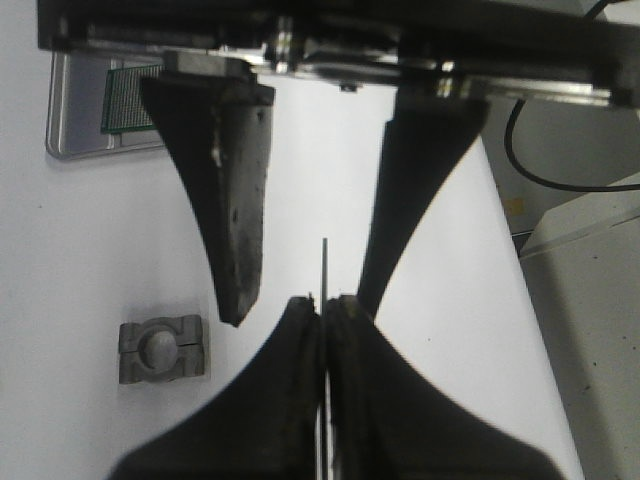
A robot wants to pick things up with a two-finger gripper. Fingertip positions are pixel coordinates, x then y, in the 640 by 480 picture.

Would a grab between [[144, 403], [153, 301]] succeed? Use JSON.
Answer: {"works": true}

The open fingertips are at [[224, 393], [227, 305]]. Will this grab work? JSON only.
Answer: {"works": false, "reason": "misses"}

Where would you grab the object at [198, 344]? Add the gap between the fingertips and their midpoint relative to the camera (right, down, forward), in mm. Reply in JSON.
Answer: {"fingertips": [[163, 400], [165, 303]], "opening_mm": 62, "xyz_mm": [-102, 87, 322]}

